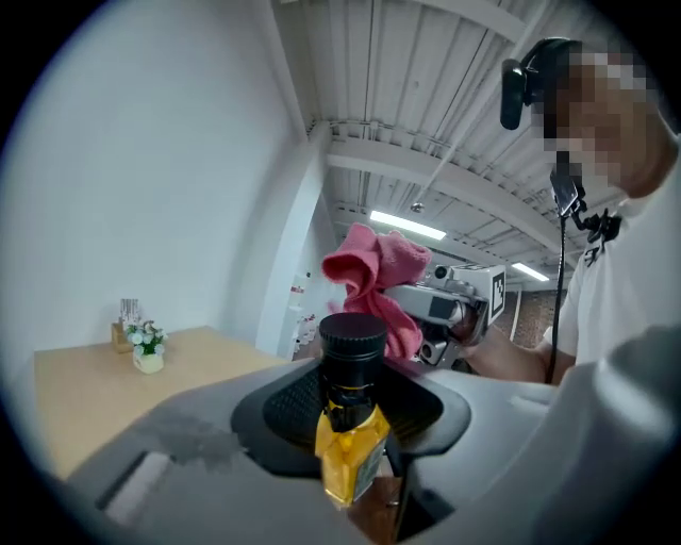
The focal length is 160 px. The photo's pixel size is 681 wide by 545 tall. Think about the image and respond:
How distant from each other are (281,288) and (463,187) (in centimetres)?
231.2

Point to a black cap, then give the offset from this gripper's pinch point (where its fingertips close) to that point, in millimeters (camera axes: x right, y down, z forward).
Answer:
(352, 339), offset (-3, -21, -32)

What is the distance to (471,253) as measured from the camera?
3226 millimetres

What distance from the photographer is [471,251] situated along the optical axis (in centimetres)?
322.4

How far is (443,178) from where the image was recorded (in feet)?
4.915

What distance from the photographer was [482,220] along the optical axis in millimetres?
2237

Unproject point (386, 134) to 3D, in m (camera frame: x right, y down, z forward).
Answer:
(0.501, -1.632, 1.476)

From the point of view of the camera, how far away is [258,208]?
120.6 cm

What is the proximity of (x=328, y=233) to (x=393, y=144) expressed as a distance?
253.1cm

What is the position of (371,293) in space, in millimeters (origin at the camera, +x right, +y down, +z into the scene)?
(25, 16, 137)

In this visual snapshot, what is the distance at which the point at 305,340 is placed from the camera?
3086 millimetres

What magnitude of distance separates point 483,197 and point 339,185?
89.29 inches

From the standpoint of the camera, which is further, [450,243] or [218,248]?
[450,243]

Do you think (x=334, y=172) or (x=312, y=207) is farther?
(x=334, y=172)

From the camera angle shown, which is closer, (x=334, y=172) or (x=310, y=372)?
(x=310, y=372)

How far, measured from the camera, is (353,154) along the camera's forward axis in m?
1.586

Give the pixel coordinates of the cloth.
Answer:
(376, 280)

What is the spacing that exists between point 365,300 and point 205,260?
1.131 metres

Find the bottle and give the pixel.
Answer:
(348, 452)

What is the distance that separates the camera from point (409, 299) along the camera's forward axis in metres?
0.133
